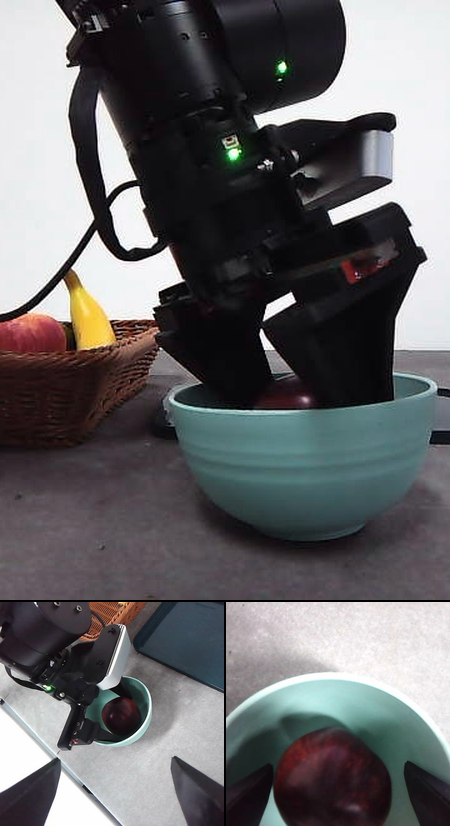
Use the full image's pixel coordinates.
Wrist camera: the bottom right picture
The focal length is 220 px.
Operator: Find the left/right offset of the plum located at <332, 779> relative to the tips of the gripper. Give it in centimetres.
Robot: left by 0.4 centimeters
